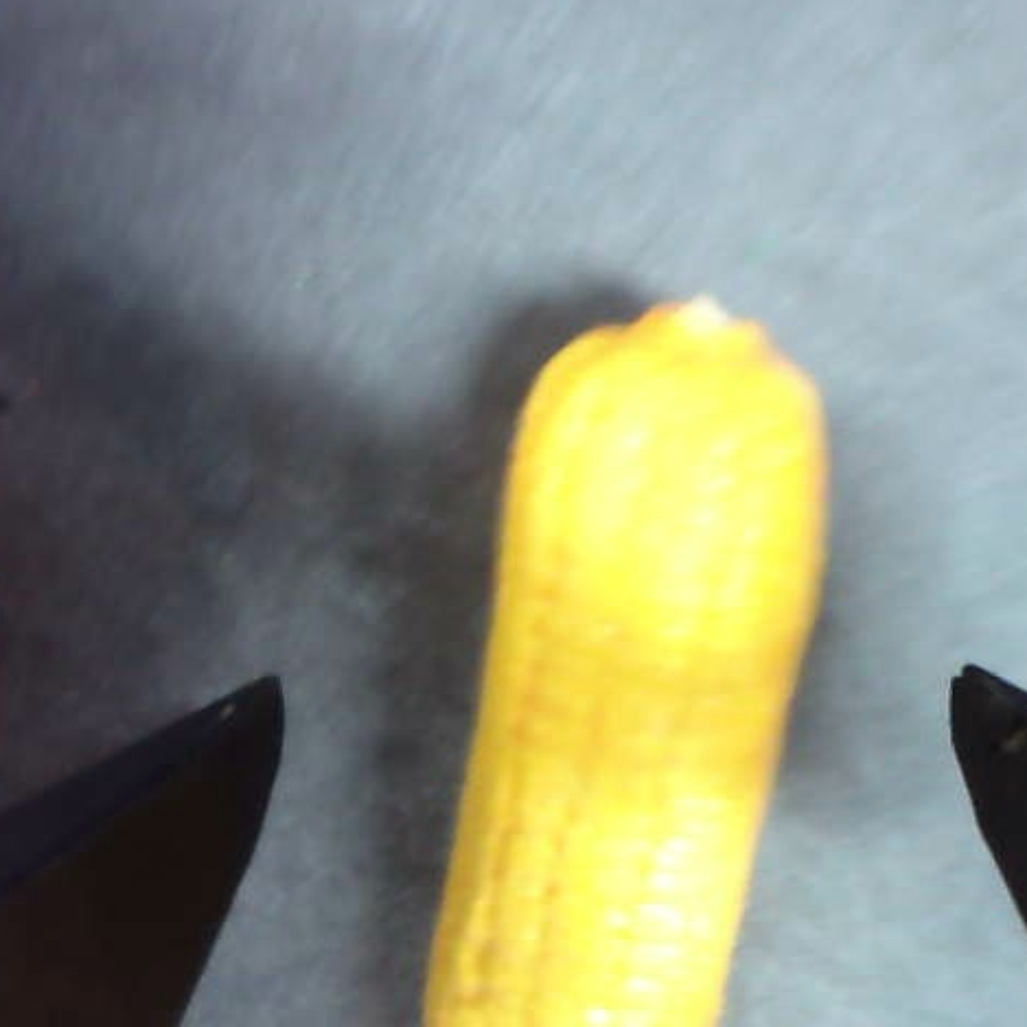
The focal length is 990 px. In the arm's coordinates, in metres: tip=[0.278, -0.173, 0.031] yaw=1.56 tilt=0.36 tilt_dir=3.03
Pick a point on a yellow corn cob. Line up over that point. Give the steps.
Yellow corn cob: pixel (660, 557)
Where the gripper would land: (620, 704)
Error right in the picture ~ 0.004 m
Error up in the picture ~ 0.020 m
Picture right, in the arm's axes = (cos(yaw), sin(yaw)) = (cos(1.56), sin(1.56)) = (0.011, 1.000)
Picture up, in the arm's axes = (-sin(yaw), cos(yaw)) = (-1.000, 0.011)
Move = error right * picture right + error up * picture up = 0.004 * (0.011, 1.000) + 0.020 * (-1.000, 0.011) = (-0.020, 0.004) m
Goal = tip + move = (0.278, -0.173) + (-0.020, 0.004) = (0.258, -0.169) m
Length of the move = sqrt((-0.020)**2 + 0.004**2) = 0.02040 m
Lined up to begin with (within 0.02 m)? 0.02040 >= 0.02, so no
